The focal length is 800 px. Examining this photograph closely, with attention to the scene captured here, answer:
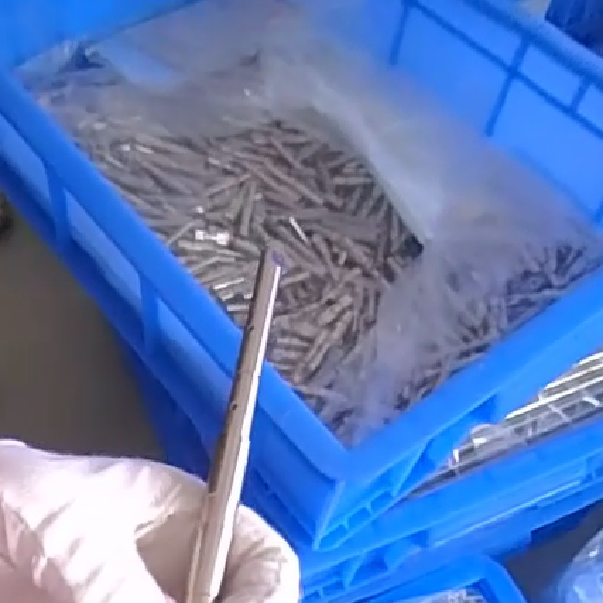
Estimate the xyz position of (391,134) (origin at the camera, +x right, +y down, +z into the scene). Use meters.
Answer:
(0.055, -0.102, 0.520)

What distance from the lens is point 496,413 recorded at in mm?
385

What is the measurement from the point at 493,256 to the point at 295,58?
6.82 inches

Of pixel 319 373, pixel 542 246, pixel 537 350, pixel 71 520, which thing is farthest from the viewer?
pixel 542 246

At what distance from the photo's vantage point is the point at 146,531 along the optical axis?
0.208 meters

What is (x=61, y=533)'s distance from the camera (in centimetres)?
18.0

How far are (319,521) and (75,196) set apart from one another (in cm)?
20.6

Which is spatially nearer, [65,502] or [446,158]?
[65,502]

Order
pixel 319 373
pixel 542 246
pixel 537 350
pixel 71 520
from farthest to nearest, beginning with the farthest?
pixel 542 246 → pixel 319 373 → pixel 537 350 → pixel 71 520

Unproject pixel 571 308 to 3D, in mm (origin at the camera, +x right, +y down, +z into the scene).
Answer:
(122, 4, 379)

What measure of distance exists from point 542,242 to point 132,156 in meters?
0.261

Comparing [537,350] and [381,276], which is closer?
[537,350]

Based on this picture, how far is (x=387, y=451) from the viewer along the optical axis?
32.6cm

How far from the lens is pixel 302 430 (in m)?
0.333

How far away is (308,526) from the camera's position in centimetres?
39.3

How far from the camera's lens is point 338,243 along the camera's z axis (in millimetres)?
498

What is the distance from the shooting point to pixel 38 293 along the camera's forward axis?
77.8cm

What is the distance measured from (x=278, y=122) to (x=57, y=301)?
34.9 cm

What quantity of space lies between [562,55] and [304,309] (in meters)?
0.208

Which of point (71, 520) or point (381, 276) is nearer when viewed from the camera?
point (71, 520)

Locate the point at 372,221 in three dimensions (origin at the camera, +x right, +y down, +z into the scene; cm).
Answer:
(4.3, -4.9, 51.3)

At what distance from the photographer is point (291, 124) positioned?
54.5 cm

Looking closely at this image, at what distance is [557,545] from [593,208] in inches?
10.57
